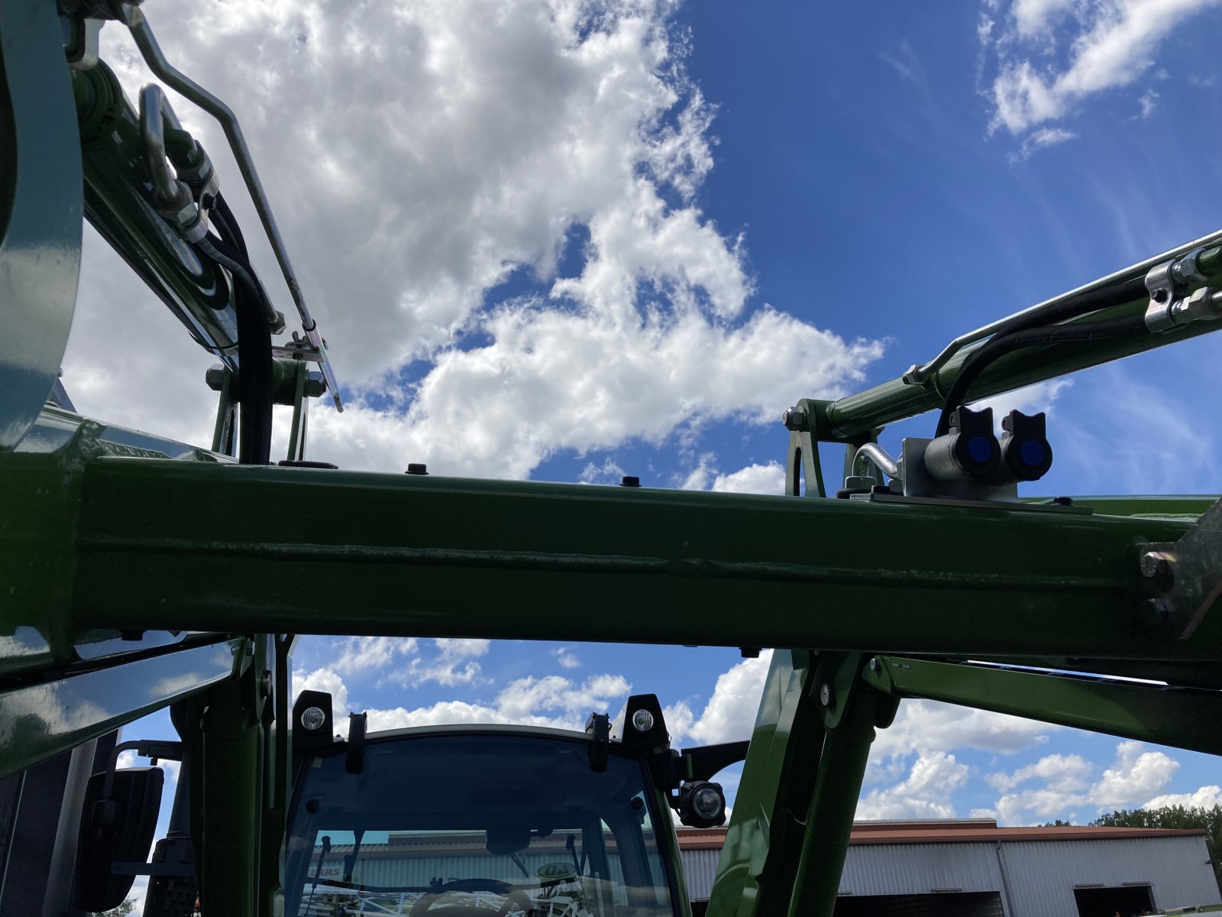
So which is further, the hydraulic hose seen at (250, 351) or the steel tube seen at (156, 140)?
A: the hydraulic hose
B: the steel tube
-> A: the hydraulic hose
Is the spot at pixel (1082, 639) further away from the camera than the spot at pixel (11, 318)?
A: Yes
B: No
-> A: Yes
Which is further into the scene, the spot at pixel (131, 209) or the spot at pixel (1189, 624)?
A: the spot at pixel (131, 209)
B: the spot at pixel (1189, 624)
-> A: the spot at pixel (131, 209)
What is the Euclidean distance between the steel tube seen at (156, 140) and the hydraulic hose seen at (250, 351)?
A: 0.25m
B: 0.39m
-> B: 0.39m
